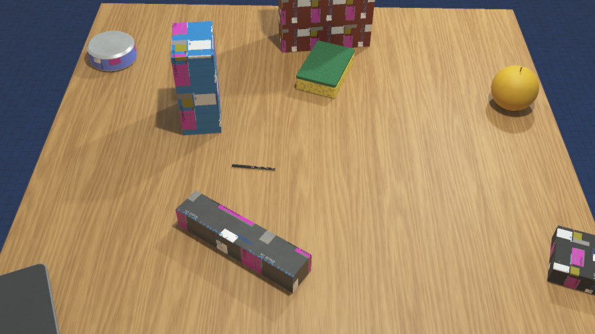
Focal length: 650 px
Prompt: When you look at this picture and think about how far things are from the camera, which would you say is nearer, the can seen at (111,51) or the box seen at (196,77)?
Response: box

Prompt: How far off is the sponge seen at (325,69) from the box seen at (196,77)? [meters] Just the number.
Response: 0.257

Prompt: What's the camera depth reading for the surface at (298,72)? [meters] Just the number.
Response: 1.124

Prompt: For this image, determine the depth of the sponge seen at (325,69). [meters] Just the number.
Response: 1.131

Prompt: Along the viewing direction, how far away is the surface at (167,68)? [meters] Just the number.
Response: 1.178

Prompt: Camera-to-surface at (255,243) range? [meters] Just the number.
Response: 0.862

